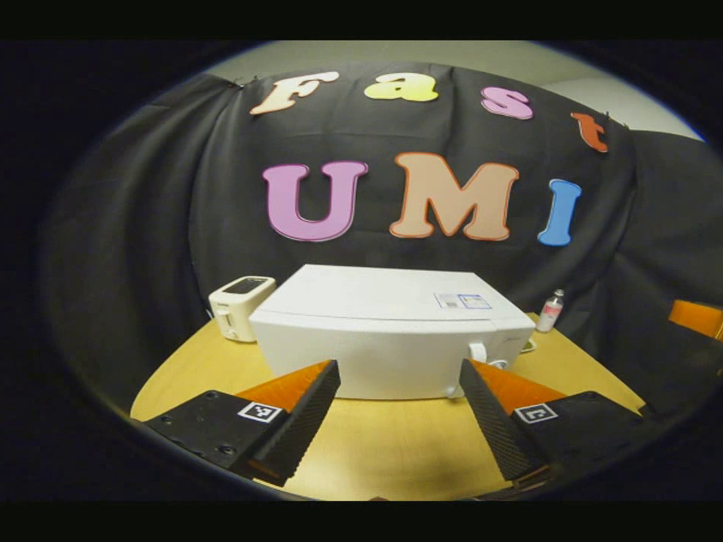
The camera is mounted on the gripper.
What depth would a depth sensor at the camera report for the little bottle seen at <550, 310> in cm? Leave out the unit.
54.5

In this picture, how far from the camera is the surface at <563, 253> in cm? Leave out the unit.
59.2

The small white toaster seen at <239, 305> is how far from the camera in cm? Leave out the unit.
54.5

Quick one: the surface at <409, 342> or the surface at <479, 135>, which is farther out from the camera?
surface at <479, 135>

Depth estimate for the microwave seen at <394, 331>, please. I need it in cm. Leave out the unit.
28.8

